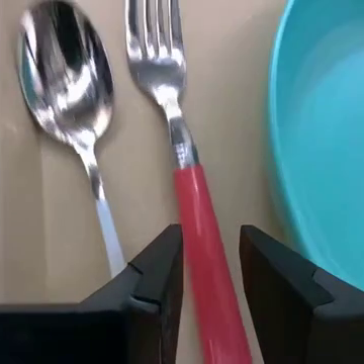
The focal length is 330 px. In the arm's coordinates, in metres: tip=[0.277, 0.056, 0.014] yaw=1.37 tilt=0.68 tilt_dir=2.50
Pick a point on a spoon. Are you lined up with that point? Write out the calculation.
Spoon: at (66, 71)
Spot straight below the gripper: (192, 247)
Error right in the image ≈ -0.056 m
Error up in the image ≈ 0.075 m
Image right, in the arm's axes = (cos(yaw), sin(yaw)) = (cos(1.37), sin(1.37)) = (0.199, 0.980)
Image up, in the arm's axes = (-sin(yaw), cos(yaw)) = (-0.980, 0.199)
Move = error right × image right + error up × image up = -0.056 × (0.199, 0.980) + 0.075 × (-0.980, 0.199) = (-0.085, -0.040) m
Target = tip + move = (0.277, 0.056) + (-0.085, -0.040) = (0.192, 0.016) m
Length of the move = √((-0.085)² + (-0.040)²) = 0.094 m
Lined up (within 0.02 m)? 0.094 ≥ 0.02, so no
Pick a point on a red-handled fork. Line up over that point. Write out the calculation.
Red-handled fork: at (172, 121)
Spot straight below the gripper: (192, 247)
Error right in the image ≈ -0.008 m
Error up in the image ≈ 0.058 m
Image right, in the arm's axes = (cos(yaw), sin(yaw)) = (cos(1.37), sin(1.37)) = (0.199, 0.980)
Image up, in the arm's axes = (-sin(yaw), cos(yaw)) = (-0.980, 0.199)
Move = error right × image right + error up × image up = -0.008 × (0.199, 0.980) + 0.058 × (-0.980, 0.199) = (-0.058, 0.004) m
Target = tip + move = (0.277, 0.056) + (-0.058, 0.004) = (0.219, 0.060) m
Length of the move = √((-0.058)² + 0.004²) = 0.058 m
Lined up before the move (within 0.02 m)? 0.058 ≥ 0.02, so no
